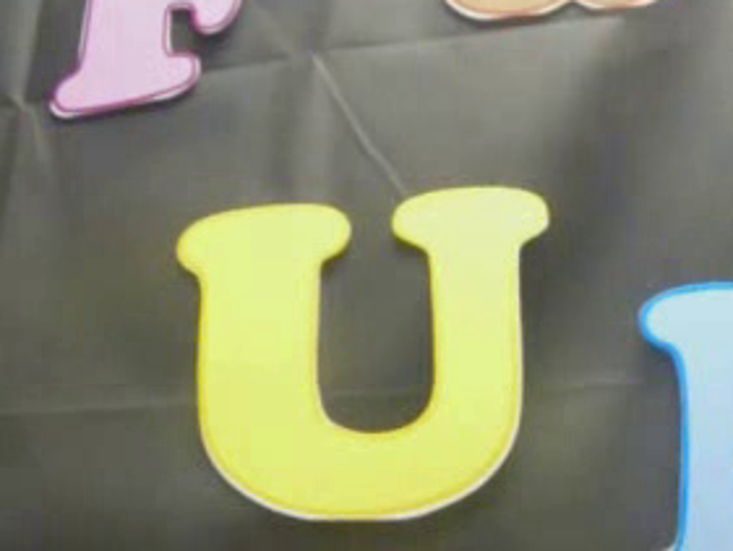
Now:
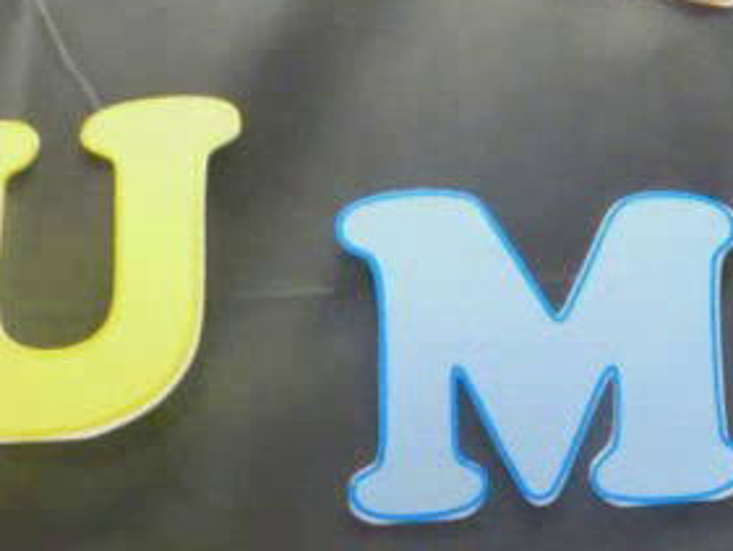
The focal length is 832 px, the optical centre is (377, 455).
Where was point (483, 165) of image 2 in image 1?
out of view
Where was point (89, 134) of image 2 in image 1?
[400, 222]
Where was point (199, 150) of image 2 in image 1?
[511, 242]
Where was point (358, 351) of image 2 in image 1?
[662, 440]
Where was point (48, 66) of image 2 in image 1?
[349, 150]
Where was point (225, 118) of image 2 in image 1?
[534, 211]
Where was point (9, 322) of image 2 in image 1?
[329, 404]
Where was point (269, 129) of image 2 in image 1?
[573, 220]
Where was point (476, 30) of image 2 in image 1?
out of view
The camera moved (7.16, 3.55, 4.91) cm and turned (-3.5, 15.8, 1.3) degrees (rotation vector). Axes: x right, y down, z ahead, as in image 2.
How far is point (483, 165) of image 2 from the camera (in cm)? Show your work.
In image 1: out of view, so can't triangulate
Estimated depth ≈ 72.2 cm
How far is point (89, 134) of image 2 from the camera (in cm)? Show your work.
In image 1: (400, 222)
Lens distortion: too large to triangulate
Estimated depth ≈ 69.4 cm
